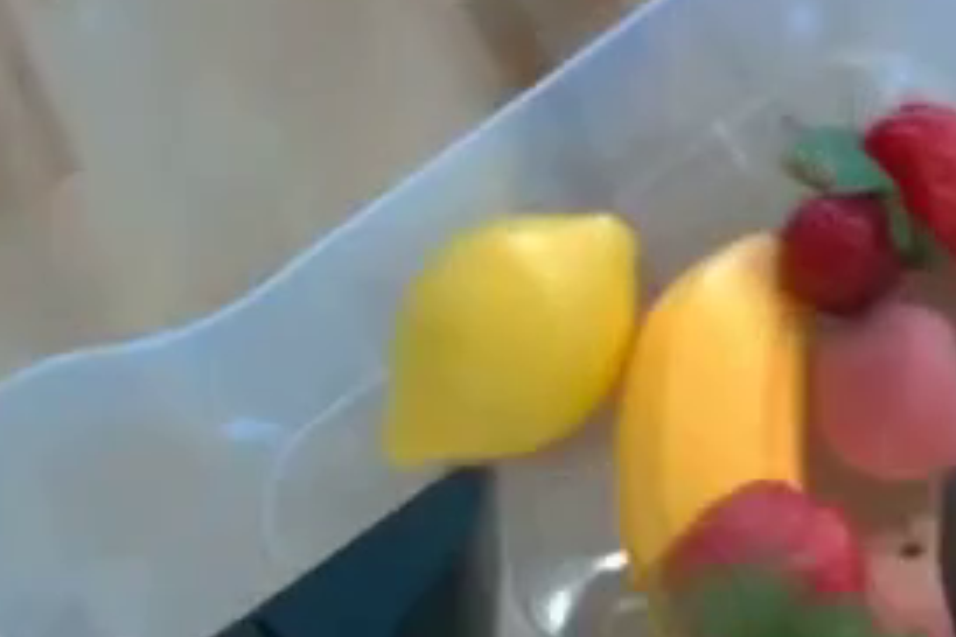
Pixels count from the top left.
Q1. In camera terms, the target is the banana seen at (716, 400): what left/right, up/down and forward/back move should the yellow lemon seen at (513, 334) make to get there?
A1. Right: 3.7 cm / down: 1.2 cm / back: 0.4 cm.

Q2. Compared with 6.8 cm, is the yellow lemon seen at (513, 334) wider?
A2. No.

